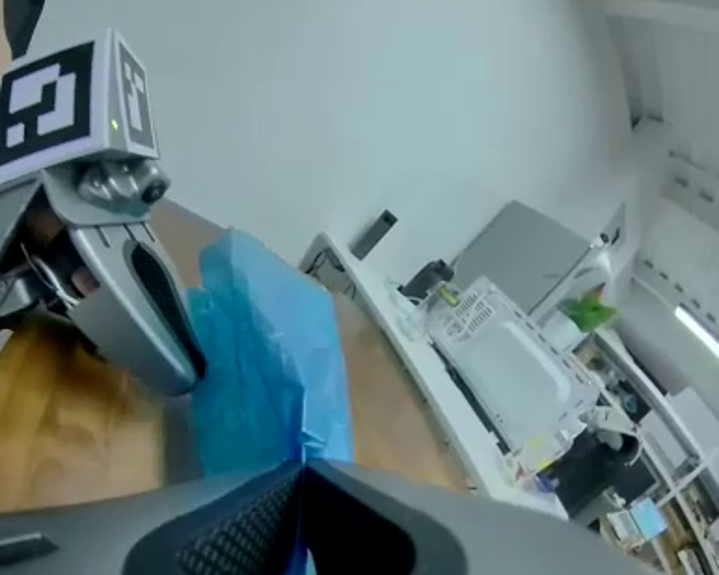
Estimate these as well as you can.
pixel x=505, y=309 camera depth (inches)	29
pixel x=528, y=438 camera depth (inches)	22
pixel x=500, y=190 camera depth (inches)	53
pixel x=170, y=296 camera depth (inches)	6
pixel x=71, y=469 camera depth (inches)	3
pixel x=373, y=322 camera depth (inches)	28
